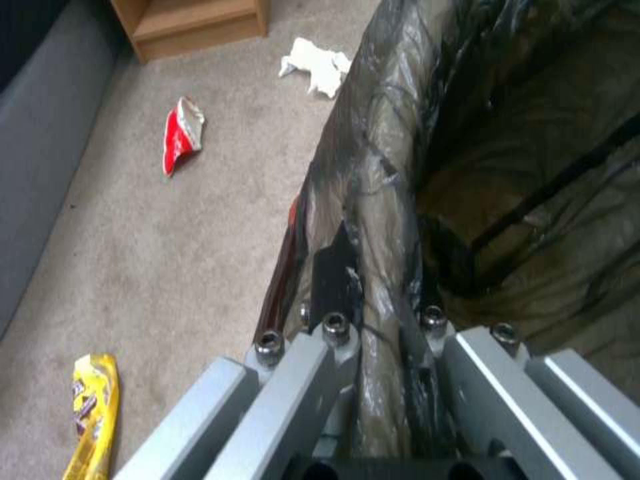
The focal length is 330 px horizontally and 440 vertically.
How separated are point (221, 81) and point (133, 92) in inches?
10.86

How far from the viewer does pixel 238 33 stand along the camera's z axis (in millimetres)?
974

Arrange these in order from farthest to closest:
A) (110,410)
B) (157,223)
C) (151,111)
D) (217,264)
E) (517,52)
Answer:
(151,111) → (157,223) → (217,264) → (110,410) → (517,52)

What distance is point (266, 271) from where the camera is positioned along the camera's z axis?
1.949 feet

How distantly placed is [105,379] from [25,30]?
1.989 feet

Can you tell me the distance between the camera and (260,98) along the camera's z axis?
83.8 centimetres

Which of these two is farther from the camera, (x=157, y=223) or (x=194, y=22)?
(x=194, y=22)

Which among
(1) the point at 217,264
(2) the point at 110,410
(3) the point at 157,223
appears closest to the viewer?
(2) the point at 110,410

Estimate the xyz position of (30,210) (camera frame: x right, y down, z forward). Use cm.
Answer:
(-60.4, -5.8, 68.4)

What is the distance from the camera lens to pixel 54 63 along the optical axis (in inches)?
30.18

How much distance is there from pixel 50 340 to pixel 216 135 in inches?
18.00

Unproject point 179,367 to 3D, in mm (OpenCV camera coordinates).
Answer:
(-229, 148, 540)

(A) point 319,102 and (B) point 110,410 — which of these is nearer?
(B) point 110,410

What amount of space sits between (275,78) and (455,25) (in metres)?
0.804

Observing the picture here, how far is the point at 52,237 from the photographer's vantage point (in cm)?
73.0

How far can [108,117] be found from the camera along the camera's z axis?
91.2 centimetres

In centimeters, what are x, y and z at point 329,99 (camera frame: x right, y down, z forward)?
(2.3, -26.4, 78.8)

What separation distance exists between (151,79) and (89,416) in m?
0.742

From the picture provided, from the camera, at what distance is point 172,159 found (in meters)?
0.737

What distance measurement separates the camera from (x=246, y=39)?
981 mm

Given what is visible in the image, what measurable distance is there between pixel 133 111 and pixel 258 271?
59.2 cm

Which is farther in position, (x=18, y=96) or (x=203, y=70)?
(x=203, y=70)

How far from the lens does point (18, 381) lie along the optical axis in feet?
1.888
